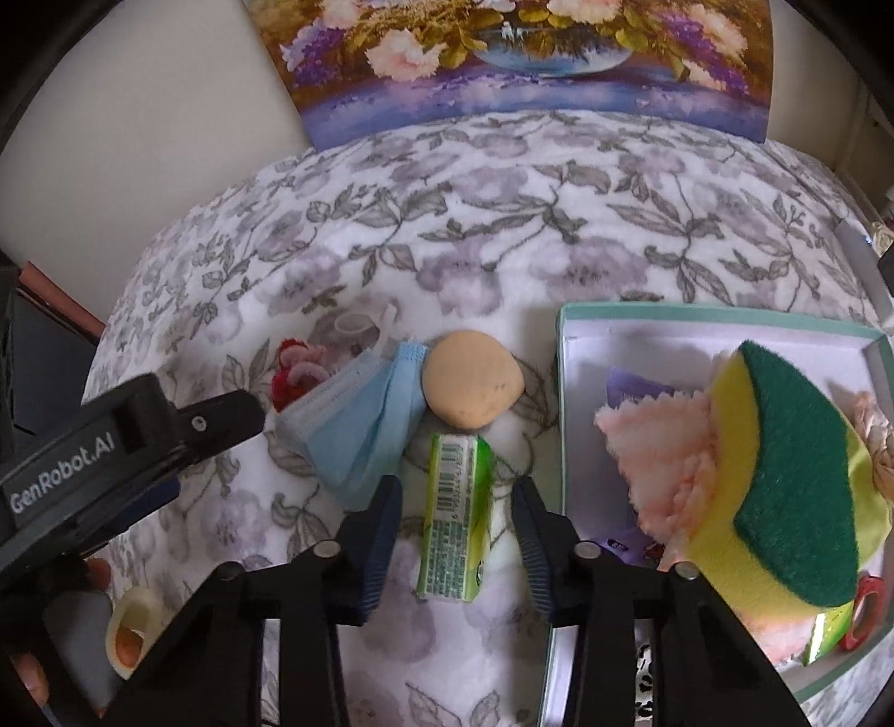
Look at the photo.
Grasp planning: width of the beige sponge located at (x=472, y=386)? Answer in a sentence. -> To grasp the beige sponge located at (x=472, y=386), the gripper must open about 5 cm.
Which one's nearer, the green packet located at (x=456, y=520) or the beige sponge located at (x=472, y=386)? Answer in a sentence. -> Measured from the camera, the closer of the green packet located at (x=456, y=520) and the beige sponge located at (x=472, y=386) is the green packet.
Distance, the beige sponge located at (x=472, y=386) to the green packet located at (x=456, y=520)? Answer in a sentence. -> distance from the beige sponge located at (x=472, y=386) to the green packet located at (x=456, y=520) is roughly 7 cm
